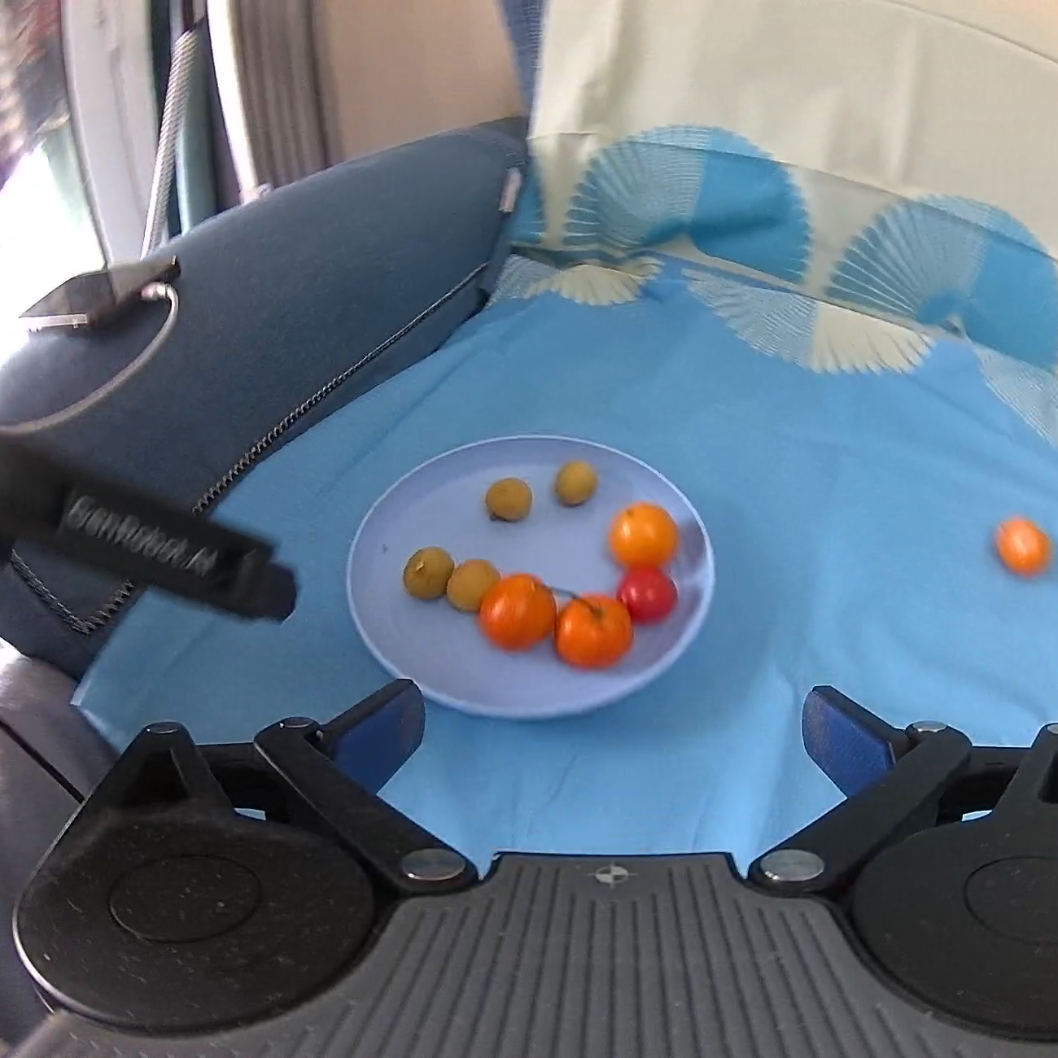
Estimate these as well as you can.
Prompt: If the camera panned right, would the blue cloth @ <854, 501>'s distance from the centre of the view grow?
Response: no

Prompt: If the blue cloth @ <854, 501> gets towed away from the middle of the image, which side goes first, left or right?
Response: right

